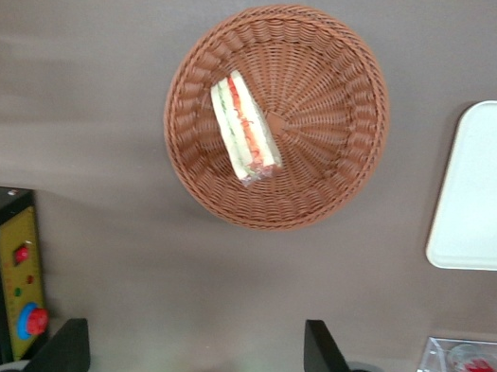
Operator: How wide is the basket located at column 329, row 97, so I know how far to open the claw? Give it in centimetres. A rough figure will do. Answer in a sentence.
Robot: The real-world width of the basket located at column 329, row 97 is close to 29cm.
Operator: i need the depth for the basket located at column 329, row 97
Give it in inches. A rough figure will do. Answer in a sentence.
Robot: The depth of the basket located at column 329, row 97 is 20in.
